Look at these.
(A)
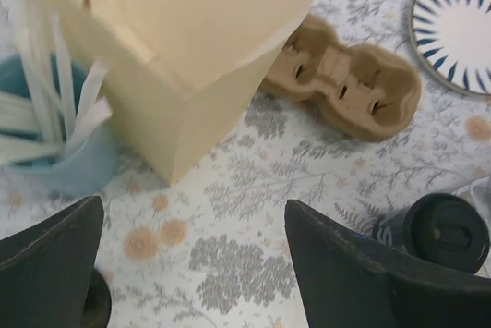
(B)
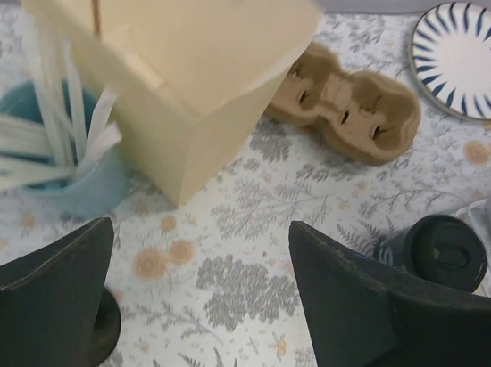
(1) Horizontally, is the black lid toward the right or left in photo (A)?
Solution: Right
